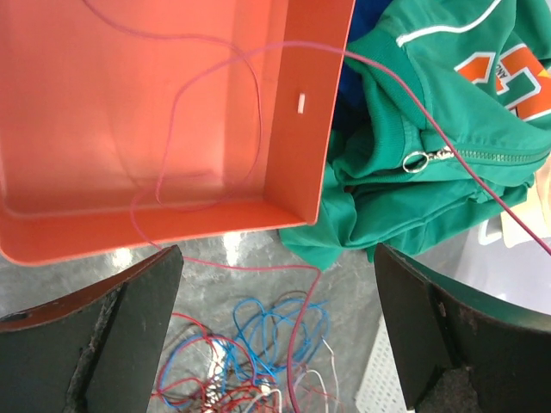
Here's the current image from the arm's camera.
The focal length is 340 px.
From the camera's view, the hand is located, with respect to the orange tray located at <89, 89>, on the right.
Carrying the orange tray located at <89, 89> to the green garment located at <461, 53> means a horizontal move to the right in the frame.
